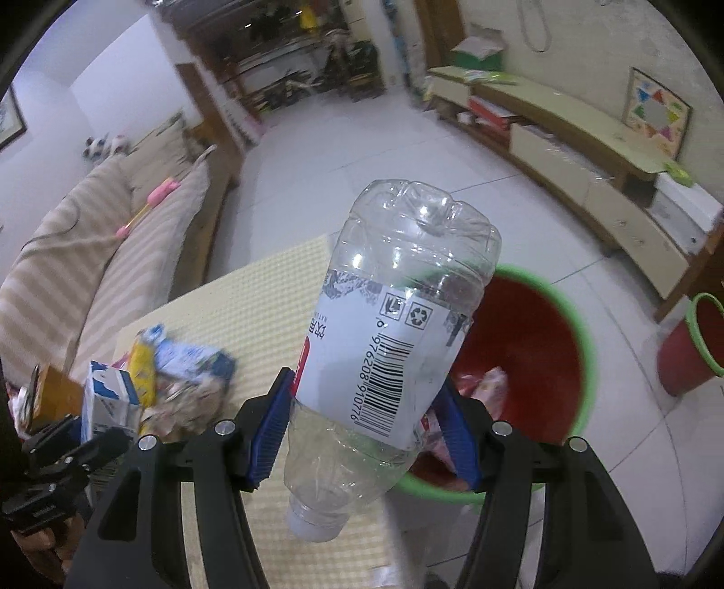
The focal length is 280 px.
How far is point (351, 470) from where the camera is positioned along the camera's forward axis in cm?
9.9

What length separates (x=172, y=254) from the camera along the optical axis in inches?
31.57

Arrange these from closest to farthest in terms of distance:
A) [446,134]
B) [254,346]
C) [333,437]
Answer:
[333,437] < [254,346] < [446,134]

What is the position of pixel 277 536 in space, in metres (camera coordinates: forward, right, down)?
(0.200, -0.085, 0.233)

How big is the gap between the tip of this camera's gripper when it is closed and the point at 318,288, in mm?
252

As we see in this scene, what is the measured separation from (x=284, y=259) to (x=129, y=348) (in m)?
0.402

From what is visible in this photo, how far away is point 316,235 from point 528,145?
3.426ft

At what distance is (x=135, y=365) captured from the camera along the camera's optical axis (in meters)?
0.280

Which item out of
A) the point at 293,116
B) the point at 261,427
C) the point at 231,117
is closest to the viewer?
the point at 261,427

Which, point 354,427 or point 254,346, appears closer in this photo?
point 354,427

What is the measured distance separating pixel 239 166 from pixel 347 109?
1.226 meters

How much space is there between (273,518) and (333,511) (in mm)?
177

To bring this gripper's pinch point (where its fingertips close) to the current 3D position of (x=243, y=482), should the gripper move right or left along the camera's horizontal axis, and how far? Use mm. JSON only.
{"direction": "left", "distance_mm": 32}

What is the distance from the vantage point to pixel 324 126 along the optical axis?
2.083 m

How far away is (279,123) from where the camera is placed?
2.637 metres

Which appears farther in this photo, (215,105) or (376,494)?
(215,105)

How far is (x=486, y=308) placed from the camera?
0.320 m

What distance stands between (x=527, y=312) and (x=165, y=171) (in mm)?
1767

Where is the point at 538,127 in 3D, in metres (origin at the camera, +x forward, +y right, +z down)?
(0.833, 0.763, -0.768)

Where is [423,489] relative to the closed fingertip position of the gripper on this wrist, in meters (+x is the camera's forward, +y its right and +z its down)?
(0.051, 0.047, 0.107)

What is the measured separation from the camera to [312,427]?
0.325 feet

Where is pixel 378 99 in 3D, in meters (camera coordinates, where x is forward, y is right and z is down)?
(2.258, 0.177, -2.086)

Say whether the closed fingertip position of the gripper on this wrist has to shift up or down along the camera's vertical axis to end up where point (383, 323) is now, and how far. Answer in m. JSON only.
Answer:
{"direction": "up", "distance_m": 0.031}

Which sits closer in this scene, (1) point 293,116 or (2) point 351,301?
(2) point 351,301

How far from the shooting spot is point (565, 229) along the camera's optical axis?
0.848m

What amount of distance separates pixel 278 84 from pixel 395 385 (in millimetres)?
4620

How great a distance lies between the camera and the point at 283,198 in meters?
1.454
